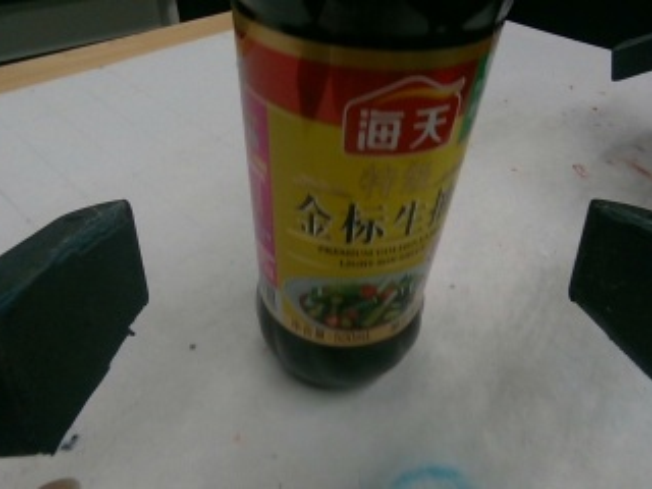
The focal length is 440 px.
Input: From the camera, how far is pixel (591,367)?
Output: The camera is 0.240 metres from pixel (591,367).
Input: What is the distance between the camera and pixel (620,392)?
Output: Its depth is about 0.230 metres.
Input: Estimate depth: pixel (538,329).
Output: Its depth is about 0.257 metres.
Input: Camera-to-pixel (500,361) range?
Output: Estimated at 0.242 metres.
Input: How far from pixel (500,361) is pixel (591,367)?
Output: Close to 0.051 metres.
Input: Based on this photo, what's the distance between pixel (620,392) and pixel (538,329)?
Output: It's about 0.050 metres.
